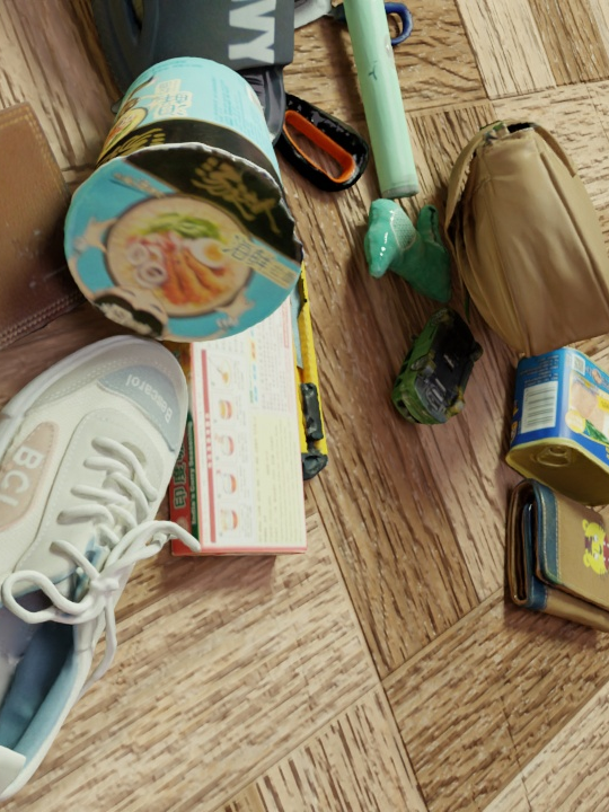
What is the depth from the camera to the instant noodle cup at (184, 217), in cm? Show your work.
Opposite edges: (183, 57), (183, 343)
Actual size across the line of sight ≈ 14.2 cm
Size in pixels = 343 - 57 = 286 px
Focal length ≈ 1030 px
Distance from the camera = focal length * actual size / size in pixels = 1030 * 14.2 / 286 = 51.1 cm
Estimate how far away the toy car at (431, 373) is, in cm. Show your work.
Opposite edges: (458, 314), (411, 422)
Actual size across the line of sight ≈ 7.7 cm
Size in pixels = sqrt((458 - 411)^2 + (422 - 314)^2) = 118 px
Distance from the camera = focal length * actual size / size in pixels = 1030 * 7.7 / 118 = 67.2 cm
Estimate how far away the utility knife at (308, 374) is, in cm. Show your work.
Opposite edges: (304, 269), (315, 477)
Actual size across the line of sight ≈ 12.3 cm
Size in pixels = sqrt((315 - 304)^2 + (477 - 269)^2) = 208 px
Distance from the camera = focal length * actual size / size in pixels = 1030 * 12.3 / 208 = 60.9 cm
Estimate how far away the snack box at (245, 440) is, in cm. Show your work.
Opposite edges: (288, 298), (298, 554)
Actual size across the line of sight ≈ 14.0 cm
Size in pixels = sqrt((298 - 288)^2 + (554 - 298)^2) = 256 px
Distance from the camera = focal length * actual size / size in pixels = 1030 * 14.0 / 256 = 56.3 cm
